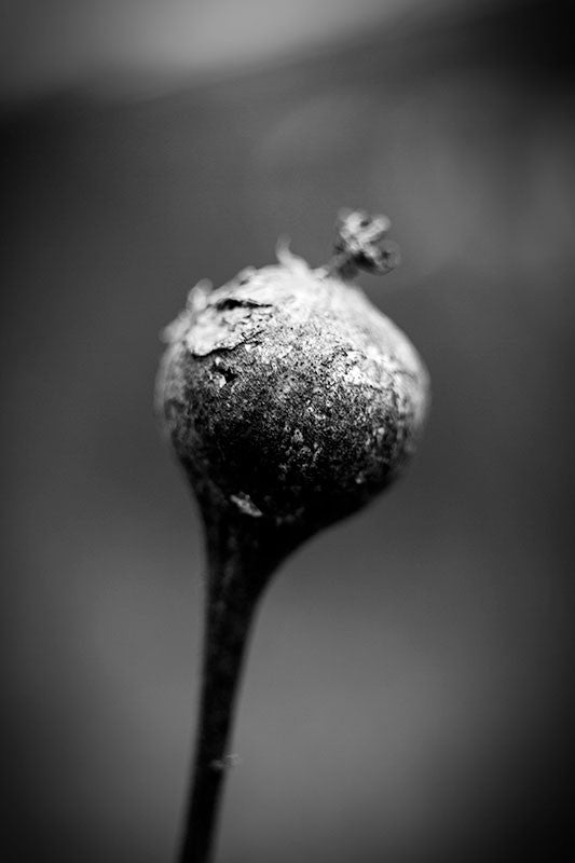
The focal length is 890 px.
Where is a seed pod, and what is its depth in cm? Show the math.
Location: (293, 391)
Edges: (245, 526), (355, 213)
Apparent size = sqrt((355 - 245)^2 + (526 - 213)^2) = 332 px
Physical size: about 2.5 cm
Distance = focal length * physical size / apparent size = 890 * 2.5 / 332 = 6.7 cm
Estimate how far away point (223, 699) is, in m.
0.075
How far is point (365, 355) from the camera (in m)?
0.067
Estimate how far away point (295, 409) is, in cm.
6.4
